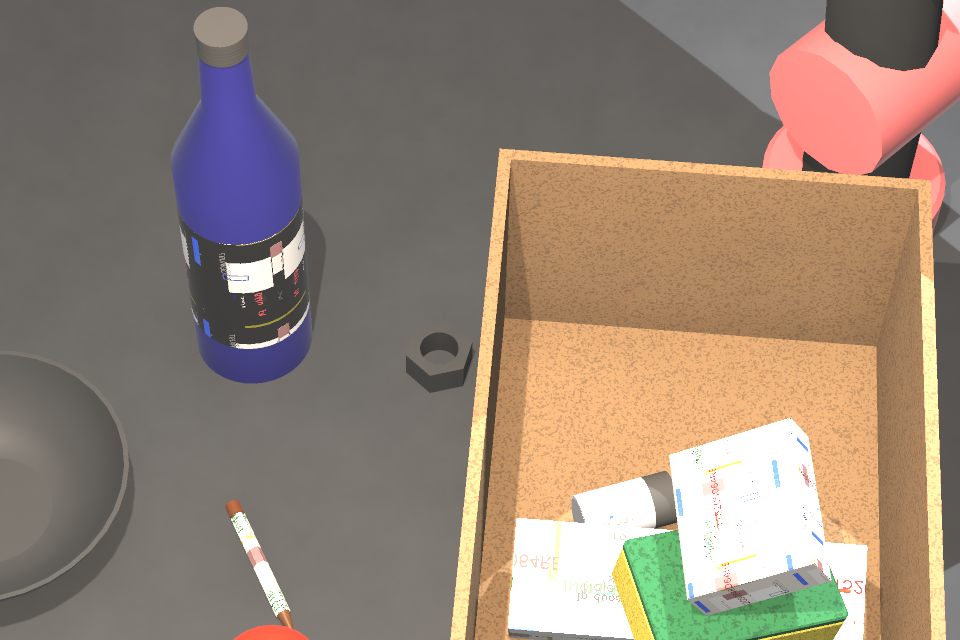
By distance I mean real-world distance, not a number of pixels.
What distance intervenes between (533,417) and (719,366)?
0.128m

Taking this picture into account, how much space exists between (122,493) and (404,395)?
204mm

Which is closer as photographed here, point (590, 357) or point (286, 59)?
point (590, 357)

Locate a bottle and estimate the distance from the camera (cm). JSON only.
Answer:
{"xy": [241, 215], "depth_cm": 140.1}

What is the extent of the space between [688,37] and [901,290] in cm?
33.3

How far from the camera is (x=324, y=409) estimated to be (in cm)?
153.6

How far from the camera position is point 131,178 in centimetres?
164.2

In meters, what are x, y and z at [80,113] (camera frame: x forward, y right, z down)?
(1.674, -0.280, -0.145)

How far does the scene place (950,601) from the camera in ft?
4.800

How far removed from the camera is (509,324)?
5.160 ft

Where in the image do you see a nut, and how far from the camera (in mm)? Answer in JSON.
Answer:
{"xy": [439, 341], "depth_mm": 1556}

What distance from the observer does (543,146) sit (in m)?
1.664

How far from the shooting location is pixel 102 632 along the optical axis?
1442 mm

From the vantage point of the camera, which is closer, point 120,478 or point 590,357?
point 120,478

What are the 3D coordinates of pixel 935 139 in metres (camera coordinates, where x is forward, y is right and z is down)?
(1.673, 0.319, -0.127)

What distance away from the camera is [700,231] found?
1.482 meters

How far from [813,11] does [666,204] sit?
1.124ft

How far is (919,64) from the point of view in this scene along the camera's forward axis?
1482 millimetres

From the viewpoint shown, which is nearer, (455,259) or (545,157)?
(545,157)
